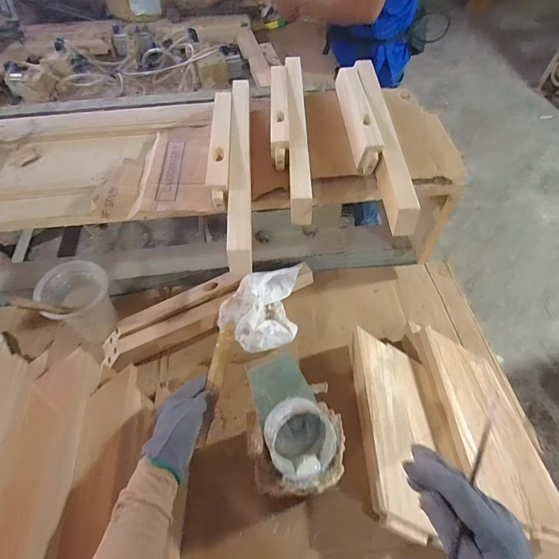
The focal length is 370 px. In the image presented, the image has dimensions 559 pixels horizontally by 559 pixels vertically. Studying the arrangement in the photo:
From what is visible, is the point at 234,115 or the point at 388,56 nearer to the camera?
the point at 234,115

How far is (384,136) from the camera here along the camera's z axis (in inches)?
22.61

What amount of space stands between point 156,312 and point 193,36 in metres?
1.04

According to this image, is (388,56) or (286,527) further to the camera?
(388,56)

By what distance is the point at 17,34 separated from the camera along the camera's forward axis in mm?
1306

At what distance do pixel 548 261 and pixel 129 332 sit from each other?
1945 millimetres

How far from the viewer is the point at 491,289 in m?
1.67

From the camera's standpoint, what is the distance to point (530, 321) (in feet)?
5.24

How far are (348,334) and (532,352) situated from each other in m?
1.24

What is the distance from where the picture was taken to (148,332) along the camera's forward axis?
69.8 centimetres

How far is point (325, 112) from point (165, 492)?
0.68 m

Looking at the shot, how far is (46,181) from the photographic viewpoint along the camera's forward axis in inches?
25.90

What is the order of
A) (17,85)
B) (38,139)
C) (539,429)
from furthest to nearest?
(539,429) → (17,85) → (38,139)

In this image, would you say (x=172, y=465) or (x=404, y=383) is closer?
(x=172, y=465)

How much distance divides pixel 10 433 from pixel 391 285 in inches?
27.06

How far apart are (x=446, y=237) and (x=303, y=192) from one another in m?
1.57

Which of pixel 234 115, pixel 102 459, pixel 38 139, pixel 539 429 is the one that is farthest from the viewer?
pixel 539 429

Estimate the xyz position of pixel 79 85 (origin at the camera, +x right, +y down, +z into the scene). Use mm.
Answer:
(-665, -647, 1221)

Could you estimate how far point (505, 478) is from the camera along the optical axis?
51.0 centimetres

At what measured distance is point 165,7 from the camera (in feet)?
4.49

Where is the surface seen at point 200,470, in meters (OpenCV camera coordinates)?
(-0.129, 0.310, 0.595)

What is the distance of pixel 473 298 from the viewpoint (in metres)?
1.67

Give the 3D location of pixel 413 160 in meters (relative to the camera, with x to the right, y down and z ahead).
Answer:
(0.231, -0.206, 0.633)
